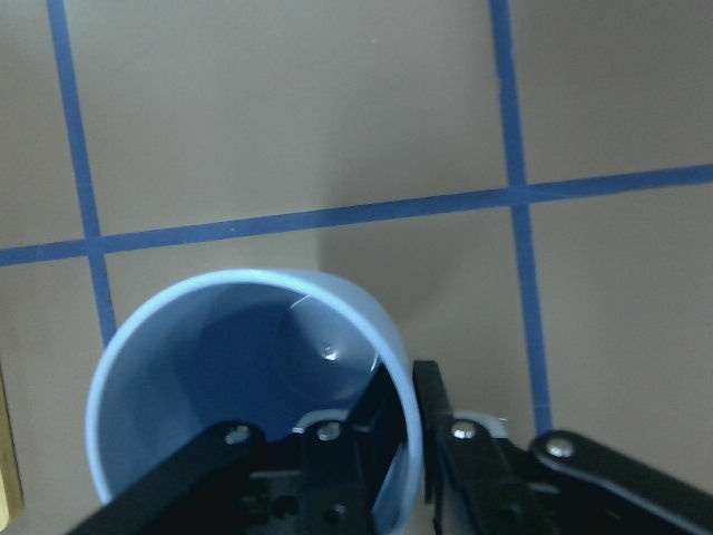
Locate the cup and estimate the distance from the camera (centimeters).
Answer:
(x=223, y=368), 19.7 cm
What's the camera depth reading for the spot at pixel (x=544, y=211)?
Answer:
Roughly 28.7 cm
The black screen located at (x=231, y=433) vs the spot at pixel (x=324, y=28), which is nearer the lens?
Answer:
There isn't a black screen in this view.
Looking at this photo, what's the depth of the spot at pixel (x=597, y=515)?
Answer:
Roughly 9.5 cm
